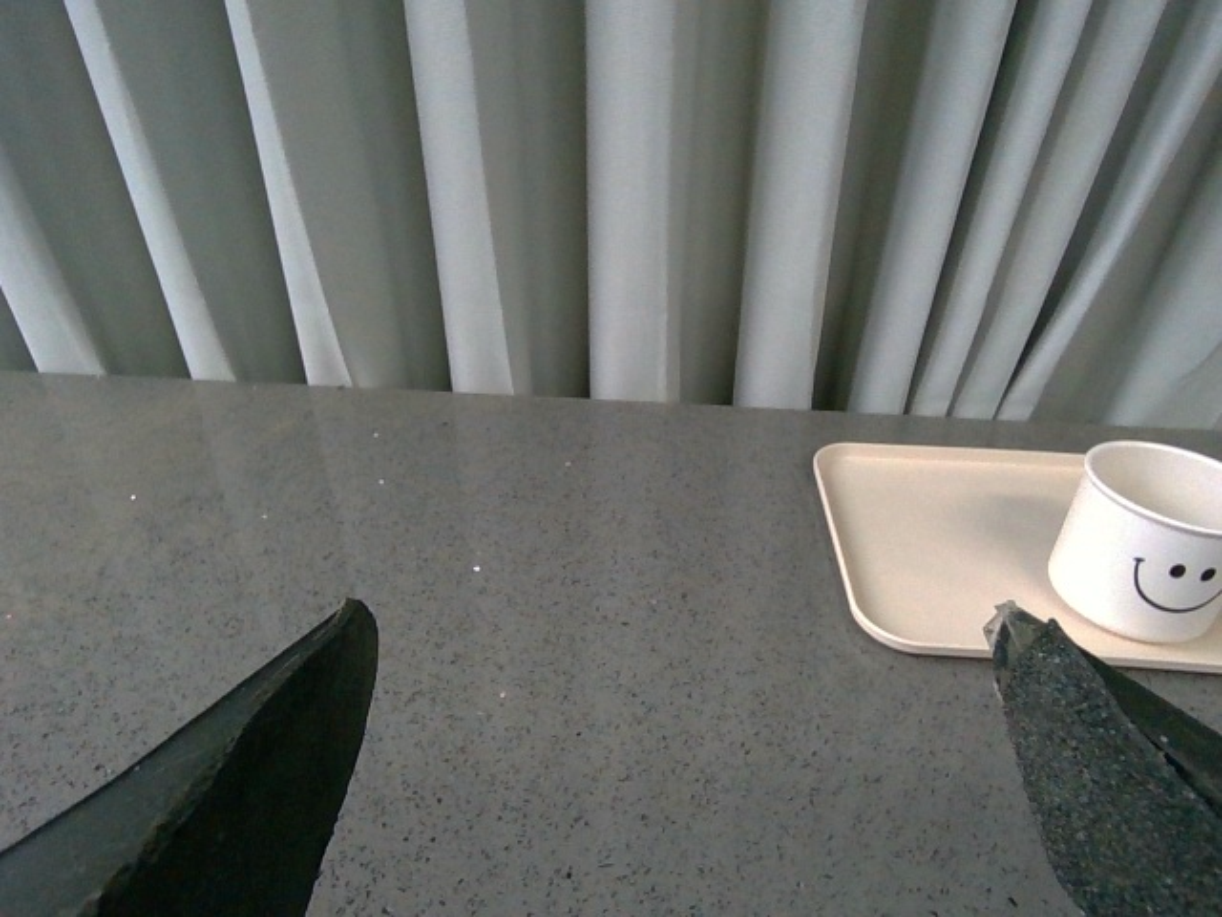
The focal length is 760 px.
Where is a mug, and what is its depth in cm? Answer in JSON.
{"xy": [1144, 545], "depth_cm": 38.8}
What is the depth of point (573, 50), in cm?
56.6
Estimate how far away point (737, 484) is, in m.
0.578
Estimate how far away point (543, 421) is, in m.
0.666
